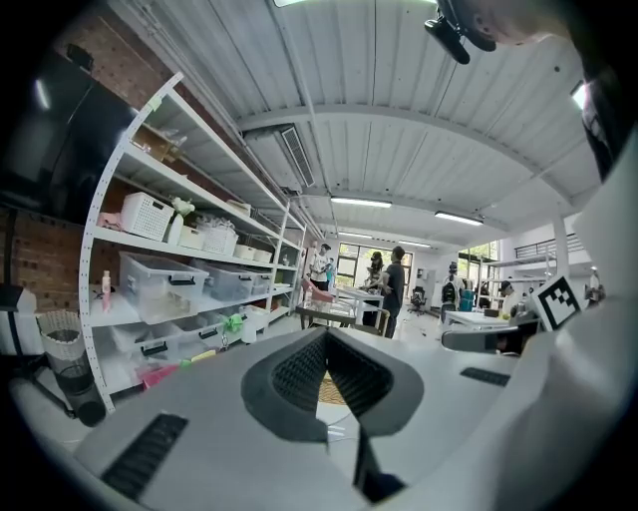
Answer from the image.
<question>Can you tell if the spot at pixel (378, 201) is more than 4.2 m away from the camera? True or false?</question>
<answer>false</answer>
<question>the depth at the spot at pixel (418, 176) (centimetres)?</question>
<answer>Looks like 218.7 cm.</answer>
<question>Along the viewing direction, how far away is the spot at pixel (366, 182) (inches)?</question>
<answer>Its depth is about 107.1 in.</answer>
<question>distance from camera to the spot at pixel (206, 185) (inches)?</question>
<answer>I'd estimate 55.2 in.</answer>
